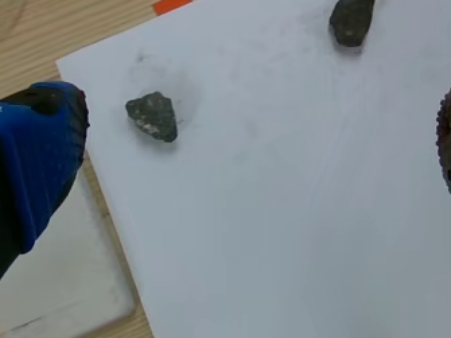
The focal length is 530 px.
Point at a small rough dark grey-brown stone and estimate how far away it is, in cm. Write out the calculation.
Position in the image: (152, 113)
Edges: (145, 95), (160, 141)
Apparent size = √((160 - 145)² + (141 - 95)²) = 48 px
Real size ≈ 2.3 cm
Distance from the camera = focal length × real size / apparent size = 530 × 2.3 / 48 = 25.4 cm
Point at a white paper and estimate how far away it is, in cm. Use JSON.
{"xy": [314, 274], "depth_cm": 24.5}
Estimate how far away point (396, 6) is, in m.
0.26
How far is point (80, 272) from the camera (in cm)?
23.9
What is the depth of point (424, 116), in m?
0.25
